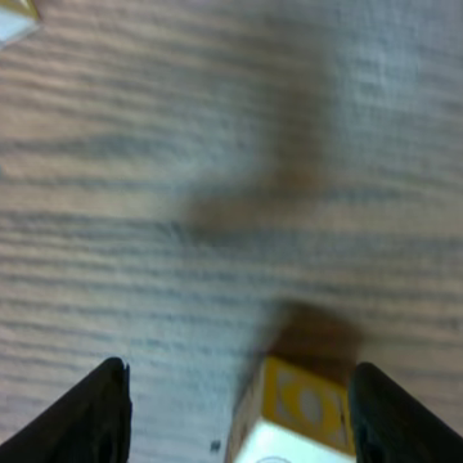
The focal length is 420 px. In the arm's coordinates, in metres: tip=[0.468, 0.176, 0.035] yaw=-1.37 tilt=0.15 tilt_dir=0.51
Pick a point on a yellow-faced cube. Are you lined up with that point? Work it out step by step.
Yellow-faced cube: at (292, 418)
Going straight down, the gripper lands at: (255, 305)
Error right in the picture ≈ 0.012 m
Error up in the picture ≈ -0.023 m
Picture right, in the arm's axes = (cos(yaw), sin(yaw)) = (cos(-1.37), sin(-1.37)) = (0.199, -0.980)
Picture up, in the arm's axes = (-sin(yaw), cos(yaw)) = (0.980, 0.199)
Move = error right * picture right + error up * picture up = 0.012 * (0.199, -0.980) + (-0.023) * (0.980, 0.199) = (-0.020, -0.016) m
Goal = tip + move = (0.468, 0.176) + (-0.020, -0.016) = (0.448, 0.160) m
Distance to move = sqrt((-0.020)^2 + (-0.016)^2) = 0.026 m
Lined up (within 0.02 m)? 0.026 >= 0.02, so no
